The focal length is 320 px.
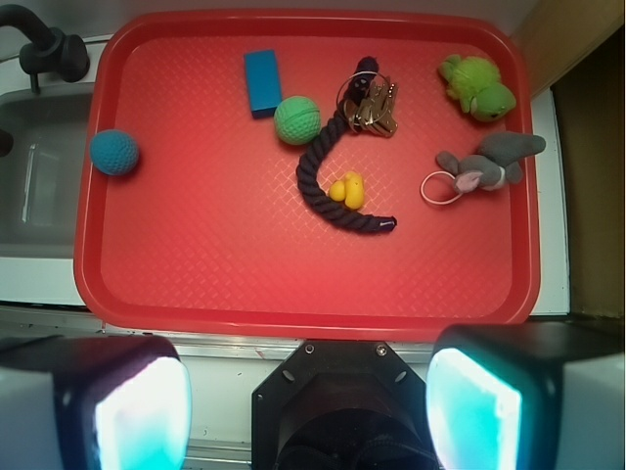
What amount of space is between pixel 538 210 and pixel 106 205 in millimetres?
417

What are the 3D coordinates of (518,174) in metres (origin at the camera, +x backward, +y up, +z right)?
(-0.267, 0.056, 0.191)

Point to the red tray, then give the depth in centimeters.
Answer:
[292,284], 29.1 centimeters

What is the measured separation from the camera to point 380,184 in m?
0.30

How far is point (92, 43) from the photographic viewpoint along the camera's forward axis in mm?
324

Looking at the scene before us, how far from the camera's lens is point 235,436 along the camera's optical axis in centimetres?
28.7

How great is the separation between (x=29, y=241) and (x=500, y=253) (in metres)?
0.47

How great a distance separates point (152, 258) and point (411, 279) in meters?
0.24

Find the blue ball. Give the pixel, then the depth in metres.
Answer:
(114, 153), 0.279 metres

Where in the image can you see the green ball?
(296,120)

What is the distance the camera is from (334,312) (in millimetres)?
288

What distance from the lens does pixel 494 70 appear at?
281 millimetres

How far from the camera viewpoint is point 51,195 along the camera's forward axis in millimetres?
317

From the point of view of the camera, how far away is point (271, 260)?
0.29 meters

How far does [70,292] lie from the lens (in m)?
0.31

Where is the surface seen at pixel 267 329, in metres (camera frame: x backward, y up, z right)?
(-0.275, -0.077, -0.025)

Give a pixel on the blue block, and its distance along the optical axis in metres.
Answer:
[262, 82], 0.298 metres

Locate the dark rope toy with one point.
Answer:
(308, 178)

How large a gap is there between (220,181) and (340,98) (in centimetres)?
13.8
